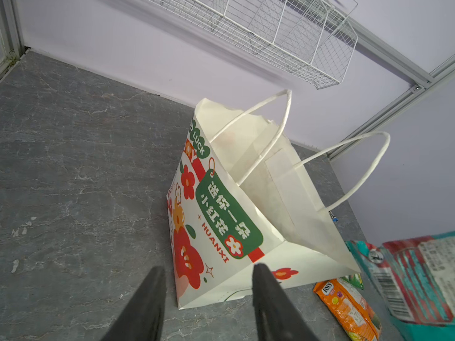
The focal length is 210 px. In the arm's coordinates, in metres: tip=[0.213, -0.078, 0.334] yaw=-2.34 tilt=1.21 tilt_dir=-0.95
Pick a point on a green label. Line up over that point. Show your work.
Green label: pixel (236, 230)
Where the gripper would land: (111, 329)
Gap right in the picture ≈ 0.083 m
Gap up in the picture ≈ 0.071 m
Picture right, in the arm's axes = (cos(yaw), sin(yaw)) = (cos(-2.34), sin(-2.34)) = (-0.696, -0.718)
Picture up, in the arm's axes = (-sin(yaw), cos(yaw)) = (0.718, -0.696)
Move = gap right · picture right + gap up · picture up = 0.083 · (-0.696, -0.718) + 0.071 · (0.718, -0.696) = (-0.007, -0.109) m
Target = tip + move = (0.213, -0.078) + (-0.007, -0.109) = (0.206, -0.187) m
Distance to move = √((-0.007)² + (-0.109)²) = 0.109 m
Lined up before moving (within 0.02 m)? 0.109 ≥ 0.02, so no
